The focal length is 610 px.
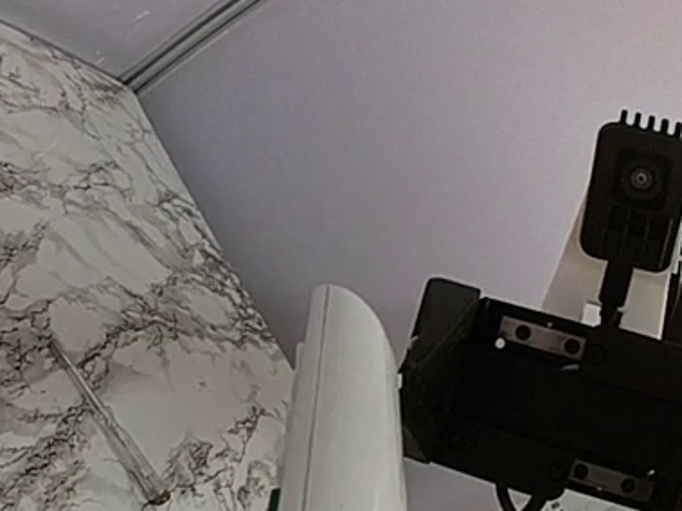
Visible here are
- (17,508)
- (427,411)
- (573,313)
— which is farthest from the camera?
(17,508)

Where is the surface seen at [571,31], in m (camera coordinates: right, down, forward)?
(0.320, -0.316, 0.772)

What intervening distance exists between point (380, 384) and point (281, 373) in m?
0.632

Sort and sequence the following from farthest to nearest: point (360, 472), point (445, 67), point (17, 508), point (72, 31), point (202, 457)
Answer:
point (445, 67), point (72, 31), point (202, 457), point (17, 508), point (360, 472)

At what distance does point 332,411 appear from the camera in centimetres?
10.0

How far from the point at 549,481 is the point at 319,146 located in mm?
677

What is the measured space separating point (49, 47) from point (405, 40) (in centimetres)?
47.0

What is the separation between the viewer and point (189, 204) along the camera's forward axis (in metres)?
0.785

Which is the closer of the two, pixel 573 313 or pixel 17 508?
pixel 573 313

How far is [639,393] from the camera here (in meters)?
0.199

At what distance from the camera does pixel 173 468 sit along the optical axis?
0.412 metres

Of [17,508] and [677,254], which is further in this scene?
[17,508]

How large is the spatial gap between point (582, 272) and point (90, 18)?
2.290ft

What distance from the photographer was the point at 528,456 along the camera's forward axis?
20.5 cm

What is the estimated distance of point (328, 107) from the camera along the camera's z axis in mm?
829

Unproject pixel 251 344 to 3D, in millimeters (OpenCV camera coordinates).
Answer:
(-104, 103, 694)

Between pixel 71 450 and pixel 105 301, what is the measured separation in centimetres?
16.0

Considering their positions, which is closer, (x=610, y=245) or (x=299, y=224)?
(x=610, y=245)

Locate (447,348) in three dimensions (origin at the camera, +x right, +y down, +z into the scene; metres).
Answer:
(0.035, 0.030, 0.194)

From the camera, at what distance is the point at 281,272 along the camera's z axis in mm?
830

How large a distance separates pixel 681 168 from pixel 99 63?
2.600 feet

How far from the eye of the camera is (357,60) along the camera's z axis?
2.705 ft

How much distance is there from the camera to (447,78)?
80.1 cm
